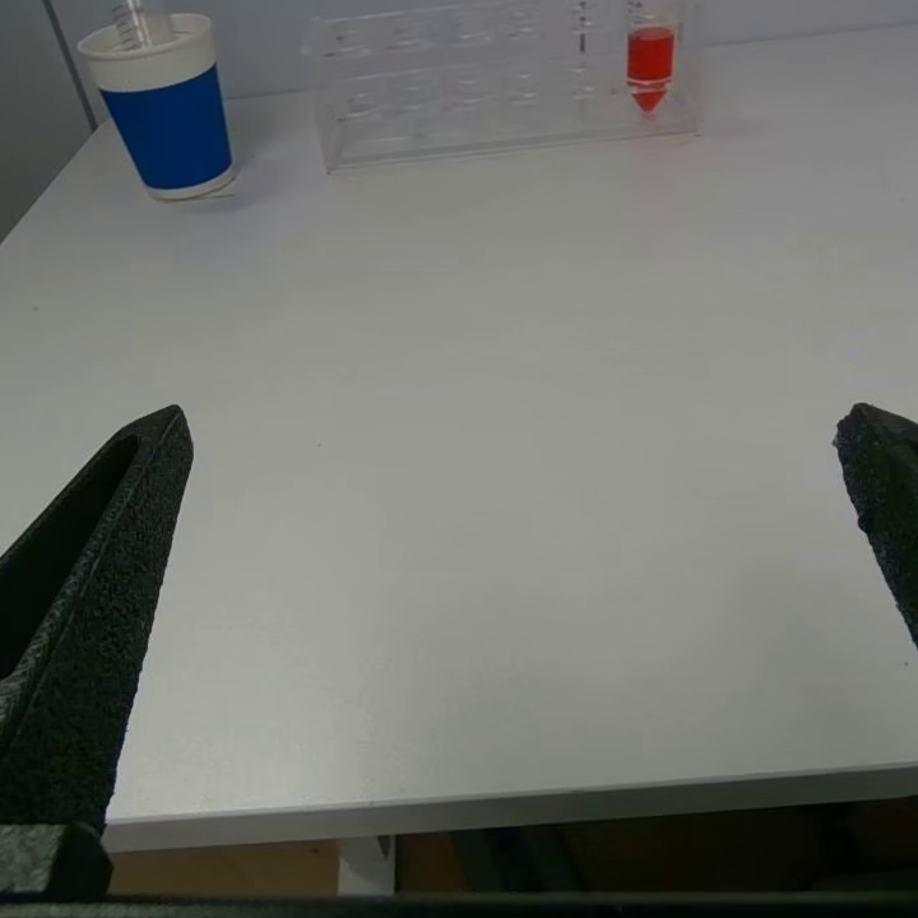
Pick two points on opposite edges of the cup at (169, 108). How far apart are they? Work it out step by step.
Real size ≈ 6.5 cm
Endpoints: (114, 118), (222, 99)
Size in pixels = sqrt((222 - 114)^2 + (118 - 99)^2) = 110 px
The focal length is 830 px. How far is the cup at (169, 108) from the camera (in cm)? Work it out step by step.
Distance from the camera = focal length * real size / size in pixels = 830 * 6.5 / 110 = 49.0 cm
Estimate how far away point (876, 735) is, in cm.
22.3
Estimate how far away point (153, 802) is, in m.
0.231
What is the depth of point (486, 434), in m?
0.329
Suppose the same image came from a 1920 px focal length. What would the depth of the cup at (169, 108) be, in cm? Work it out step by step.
Distance from the camera = focal length * real size / size in pixels = 1920 * 6.5 / 110 = 113.5 cm
